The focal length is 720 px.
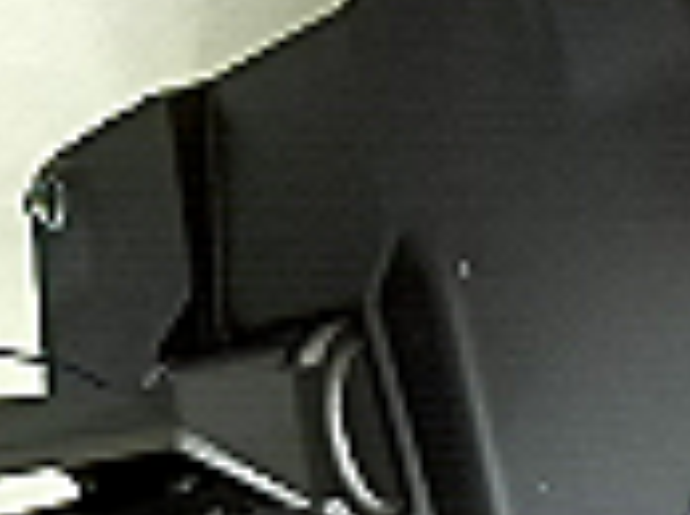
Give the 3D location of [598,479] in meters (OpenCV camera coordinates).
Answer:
(0.139, 0.121, 0.399)

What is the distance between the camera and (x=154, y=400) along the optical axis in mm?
404

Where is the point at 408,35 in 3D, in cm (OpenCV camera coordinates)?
(4.2, -14.7, 46.5)

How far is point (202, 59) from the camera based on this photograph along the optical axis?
0.938m

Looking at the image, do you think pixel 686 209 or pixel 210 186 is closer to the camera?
pixel 686 209

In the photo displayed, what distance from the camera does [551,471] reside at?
412mm

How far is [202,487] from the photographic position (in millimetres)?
426

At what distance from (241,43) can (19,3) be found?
1.627 feet

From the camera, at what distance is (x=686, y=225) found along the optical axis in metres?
0.380

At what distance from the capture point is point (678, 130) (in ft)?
1.254

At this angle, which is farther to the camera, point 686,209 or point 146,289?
point 146,289

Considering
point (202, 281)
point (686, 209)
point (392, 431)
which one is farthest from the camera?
point (202, 281)

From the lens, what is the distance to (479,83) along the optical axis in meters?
0.439

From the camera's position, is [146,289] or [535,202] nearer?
[535,202]

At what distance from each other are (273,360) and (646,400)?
0.687ft

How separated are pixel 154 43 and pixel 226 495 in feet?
2.426

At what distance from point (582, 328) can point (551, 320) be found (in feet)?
0.058

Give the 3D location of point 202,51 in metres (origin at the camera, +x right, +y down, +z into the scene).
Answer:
(-0.189, -0.275, 0.936)

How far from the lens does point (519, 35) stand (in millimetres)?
425

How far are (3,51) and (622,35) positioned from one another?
1099 mm

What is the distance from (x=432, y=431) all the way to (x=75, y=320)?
1.303 ft

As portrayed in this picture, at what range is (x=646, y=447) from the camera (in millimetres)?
387

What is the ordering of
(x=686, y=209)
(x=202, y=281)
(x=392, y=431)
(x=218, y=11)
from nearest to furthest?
(x=686, y=209) → (x=392, y=431) → (x=202, y=281) → (x=218, y=11)
